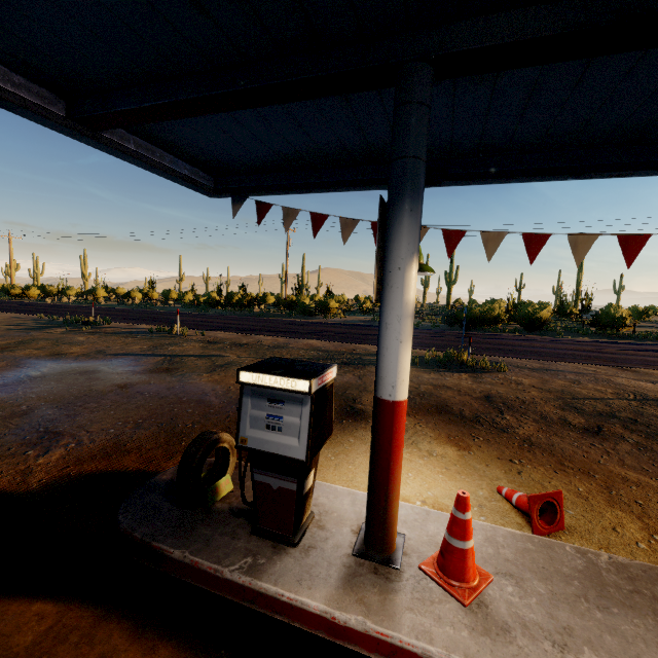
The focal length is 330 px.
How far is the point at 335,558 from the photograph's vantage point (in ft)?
9.05

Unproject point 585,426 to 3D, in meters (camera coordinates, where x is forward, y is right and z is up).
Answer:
(6.17, 4.81, -1.82)

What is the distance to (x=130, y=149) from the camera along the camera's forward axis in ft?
13.7

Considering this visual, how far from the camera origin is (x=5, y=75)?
3.01 metres

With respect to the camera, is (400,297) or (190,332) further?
(190,332)

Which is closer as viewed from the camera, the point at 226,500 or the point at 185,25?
the point at 185,25

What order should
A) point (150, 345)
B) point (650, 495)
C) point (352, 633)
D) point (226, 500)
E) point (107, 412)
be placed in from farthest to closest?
point (150, 345) > point (107, 412) > point (650, 495) > point (226, 500) > point (352, 633)

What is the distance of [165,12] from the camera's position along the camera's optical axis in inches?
91.0

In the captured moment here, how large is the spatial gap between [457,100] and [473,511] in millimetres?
4327

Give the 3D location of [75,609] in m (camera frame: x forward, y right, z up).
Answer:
(2.43, -1.87, -2.07)

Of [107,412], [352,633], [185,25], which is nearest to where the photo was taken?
[352,633]

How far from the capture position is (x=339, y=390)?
781cm

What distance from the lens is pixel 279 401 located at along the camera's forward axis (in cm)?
275

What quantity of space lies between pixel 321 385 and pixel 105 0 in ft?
10.2

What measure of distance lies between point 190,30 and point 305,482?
147 inches

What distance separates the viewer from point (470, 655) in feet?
6.77

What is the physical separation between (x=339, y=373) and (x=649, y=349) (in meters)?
15.9

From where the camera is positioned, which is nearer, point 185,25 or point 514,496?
point 185,25

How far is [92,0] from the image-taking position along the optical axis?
2240 millimetres

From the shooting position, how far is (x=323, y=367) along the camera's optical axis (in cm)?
299

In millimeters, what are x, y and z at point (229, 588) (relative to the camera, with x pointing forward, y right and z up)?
(2561, -772, -2020)

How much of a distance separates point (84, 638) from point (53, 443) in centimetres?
355

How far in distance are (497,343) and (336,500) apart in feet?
45.9
